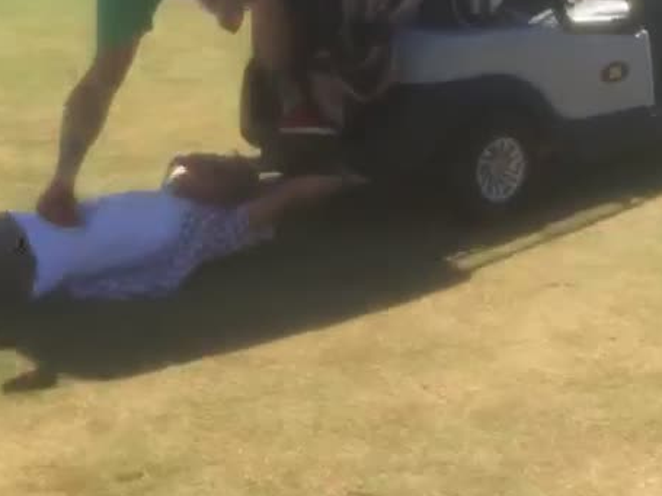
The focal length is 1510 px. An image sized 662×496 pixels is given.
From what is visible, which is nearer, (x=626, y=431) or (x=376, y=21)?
(x=626, y=431)

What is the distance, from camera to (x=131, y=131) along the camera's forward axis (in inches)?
315

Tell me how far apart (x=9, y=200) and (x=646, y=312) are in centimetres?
300

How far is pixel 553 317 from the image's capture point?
17.2 ft

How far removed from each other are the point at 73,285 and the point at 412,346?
1.29m

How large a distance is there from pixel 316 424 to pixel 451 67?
7.02 ft

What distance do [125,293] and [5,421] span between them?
1078 mm

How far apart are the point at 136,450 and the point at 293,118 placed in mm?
2236

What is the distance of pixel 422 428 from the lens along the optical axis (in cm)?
439

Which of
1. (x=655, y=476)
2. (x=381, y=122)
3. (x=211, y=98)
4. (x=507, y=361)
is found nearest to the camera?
(x=655, y=476)

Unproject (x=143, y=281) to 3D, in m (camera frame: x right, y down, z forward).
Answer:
(-0.69, 0.12, 5.51)

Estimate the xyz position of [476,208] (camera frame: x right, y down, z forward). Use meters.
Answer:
(0.59, -0.16, 6.20)

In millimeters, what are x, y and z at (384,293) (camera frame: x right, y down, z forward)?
(197, 165, 5537)

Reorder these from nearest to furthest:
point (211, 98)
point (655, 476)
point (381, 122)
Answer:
1. point (655, 476)
2. point (381, 122)
3. point (211, 98)

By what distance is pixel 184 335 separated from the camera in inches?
202

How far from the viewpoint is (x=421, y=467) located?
4.14 meters

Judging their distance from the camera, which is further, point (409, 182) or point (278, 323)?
point (409, 182)

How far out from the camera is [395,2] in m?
6.04

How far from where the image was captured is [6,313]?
17.5 feet

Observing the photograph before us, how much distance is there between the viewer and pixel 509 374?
188 inches

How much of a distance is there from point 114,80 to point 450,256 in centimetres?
147

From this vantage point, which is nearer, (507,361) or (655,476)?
(655,476)

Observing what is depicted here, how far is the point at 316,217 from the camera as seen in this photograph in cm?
645
